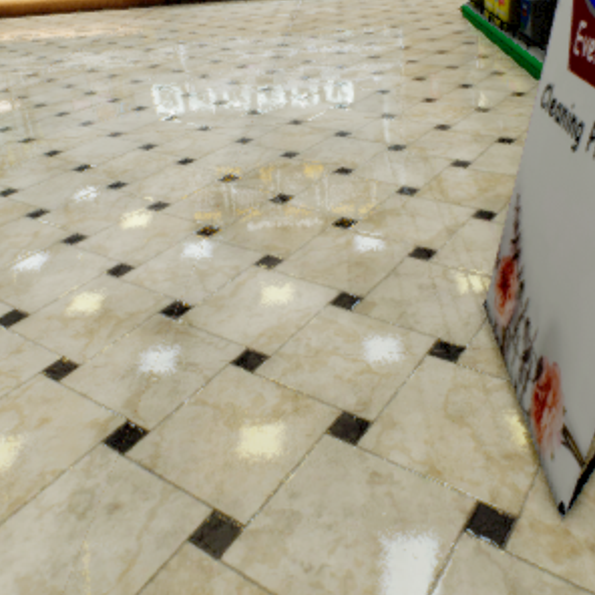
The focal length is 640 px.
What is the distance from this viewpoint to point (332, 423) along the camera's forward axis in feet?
6.14

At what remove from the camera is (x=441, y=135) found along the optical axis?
3.74m

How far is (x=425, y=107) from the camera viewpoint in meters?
4.25

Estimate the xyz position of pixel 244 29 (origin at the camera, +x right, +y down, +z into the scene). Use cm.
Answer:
(-67, -342, 770)

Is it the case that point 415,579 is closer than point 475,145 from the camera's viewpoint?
Yes

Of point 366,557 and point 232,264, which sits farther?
point 232,264

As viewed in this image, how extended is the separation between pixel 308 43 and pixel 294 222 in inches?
171

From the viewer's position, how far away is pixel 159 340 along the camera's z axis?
2.28 m

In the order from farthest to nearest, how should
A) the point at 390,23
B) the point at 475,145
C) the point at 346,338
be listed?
the point at 390,23 → the point at 475,145 → the point at 346,338

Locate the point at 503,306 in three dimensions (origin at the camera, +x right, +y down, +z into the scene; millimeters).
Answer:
(650, 14, 2031)

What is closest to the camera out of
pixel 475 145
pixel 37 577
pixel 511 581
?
pixel 511 581

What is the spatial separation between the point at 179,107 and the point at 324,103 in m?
1.13

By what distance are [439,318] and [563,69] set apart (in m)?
0.93

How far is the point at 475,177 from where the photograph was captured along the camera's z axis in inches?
125

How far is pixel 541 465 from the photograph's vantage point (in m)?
1.67

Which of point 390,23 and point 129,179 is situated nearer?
point 129,179

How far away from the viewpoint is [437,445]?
1.77 meters

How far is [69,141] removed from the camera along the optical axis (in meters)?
4.30

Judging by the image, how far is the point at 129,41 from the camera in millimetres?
7627

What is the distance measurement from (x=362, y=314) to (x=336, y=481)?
0.71 metres

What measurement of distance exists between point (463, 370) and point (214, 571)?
35.4 inches

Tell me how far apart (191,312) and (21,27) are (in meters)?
9.25

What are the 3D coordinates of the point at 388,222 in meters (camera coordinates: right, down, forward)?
(0.41, -0.35, 2.86)
